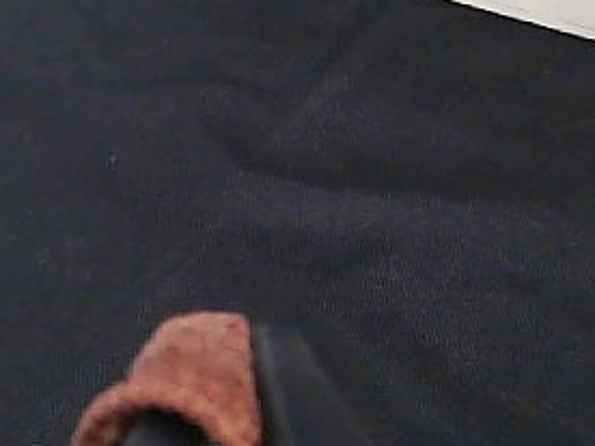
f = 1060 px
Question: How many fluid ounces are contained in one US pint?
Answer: 16 US fluid ounces.

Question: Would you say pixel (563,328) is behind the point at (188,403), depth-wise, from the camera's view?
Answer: yes

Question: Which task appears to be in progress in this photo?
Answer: Unclear; possibly handling fabric.

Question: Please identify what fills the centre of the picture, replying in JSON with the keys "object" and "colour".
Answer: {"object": "cloth", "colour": "black"}

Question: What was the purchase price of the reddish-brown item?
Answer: The price of that item cannot be determined from the photo.

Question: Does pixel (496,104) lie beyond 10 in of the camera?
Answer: yes

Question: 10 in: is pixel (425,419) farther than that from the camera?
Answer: yes

